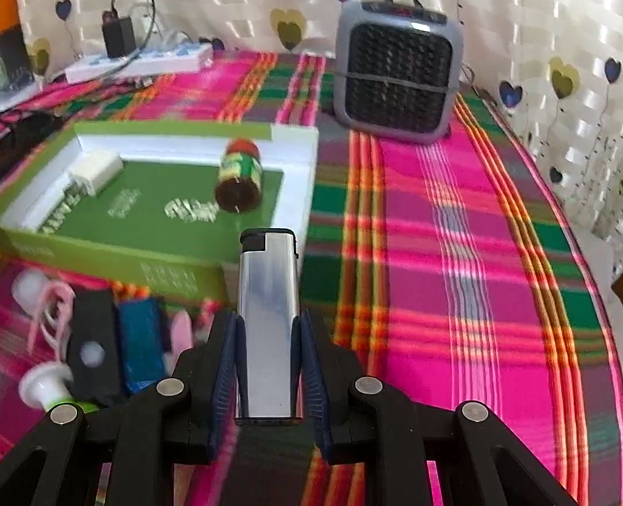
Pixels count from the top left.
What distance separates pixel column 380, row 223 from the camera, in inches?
10in

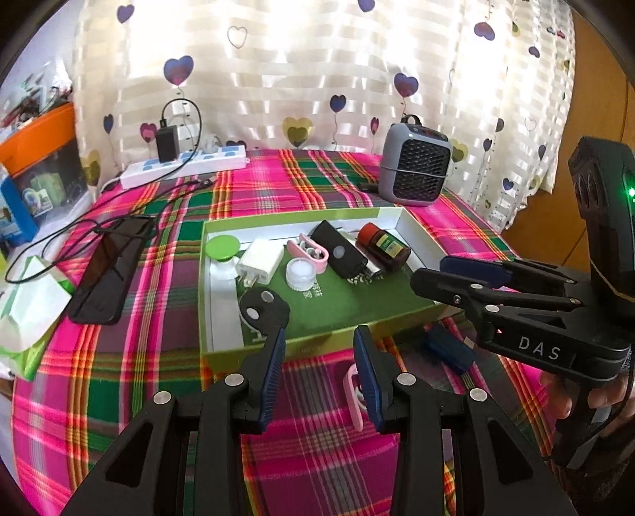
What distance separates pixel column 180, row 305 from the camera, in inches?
8in

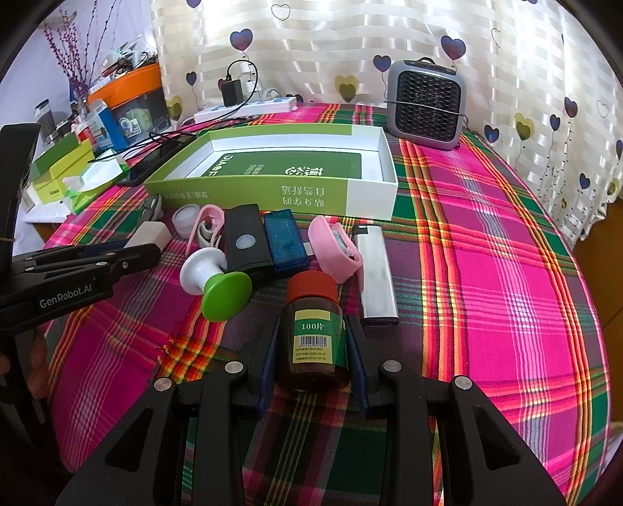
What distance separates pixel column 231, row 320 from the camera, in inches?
5in

